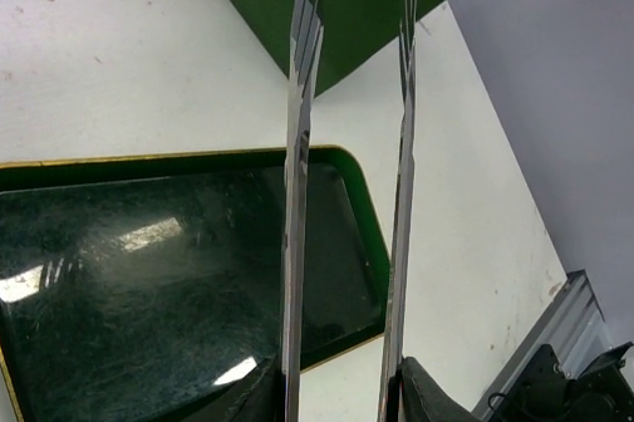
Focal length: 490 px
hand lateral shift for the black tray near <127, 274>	left: 16 cm
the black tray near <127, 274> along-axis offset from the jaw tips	14 cm
